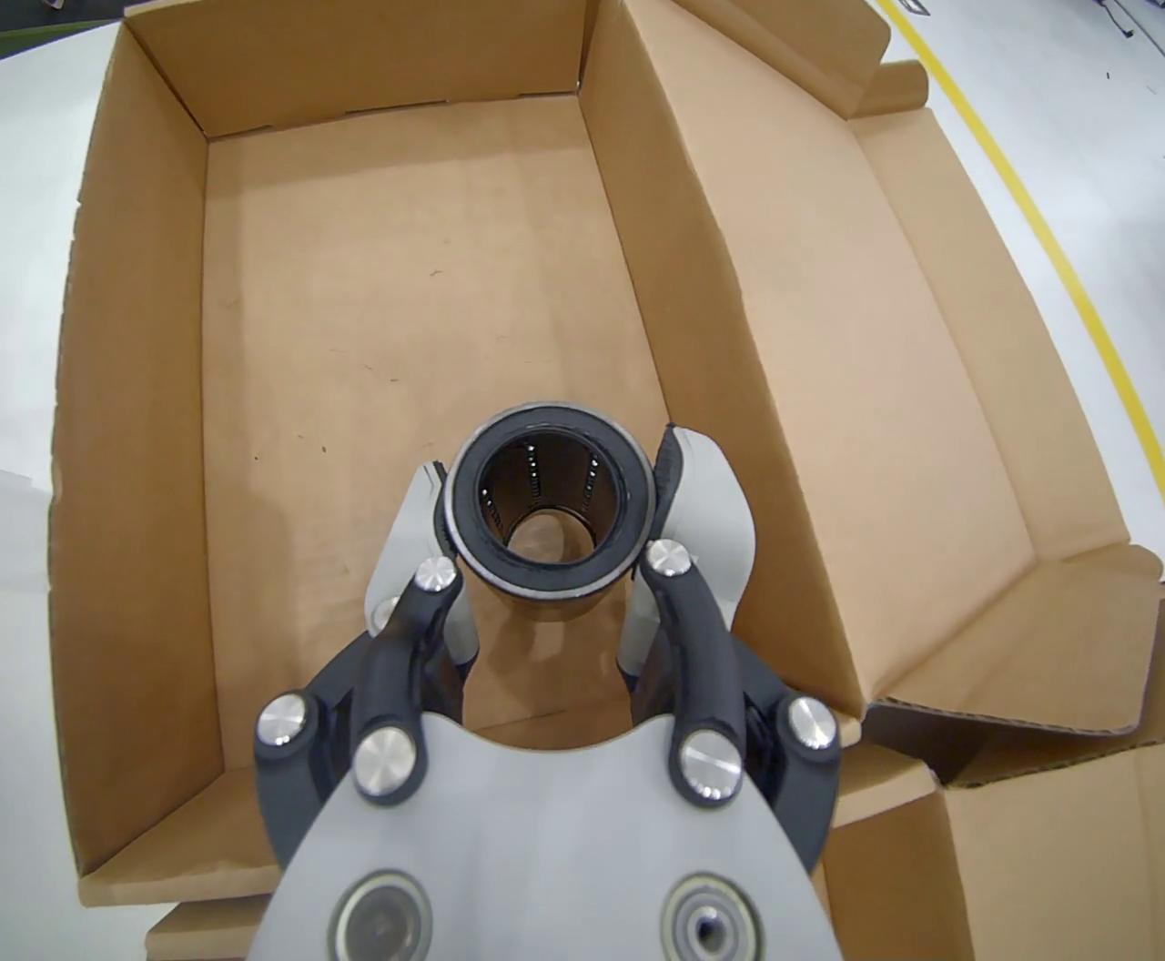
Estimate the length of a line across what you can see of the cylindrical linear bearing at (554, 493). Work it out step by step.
Real size: about 5.1 cm
Edge pixels: (502, 592), (597, 414)
Size in the image = sqrt((597 - 502)^2 + (592 - 414)^2) = 202 px
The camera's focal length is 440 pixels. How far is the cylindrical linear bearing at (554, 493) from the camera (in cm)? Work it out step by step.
Depth = focal length * real size / size in the image = 440 * 5.1 / 202 = 11.1 cm
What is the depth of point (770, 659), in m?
0.152
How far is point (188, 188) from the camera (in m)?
0.196
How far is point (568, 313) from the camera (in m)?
0.208
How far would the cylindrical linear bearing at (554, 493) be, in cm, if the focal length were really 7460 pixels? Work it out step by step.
Depth = focal length * real size / size in the image = 7460 * 5.1 / 202 = 188.3 cm
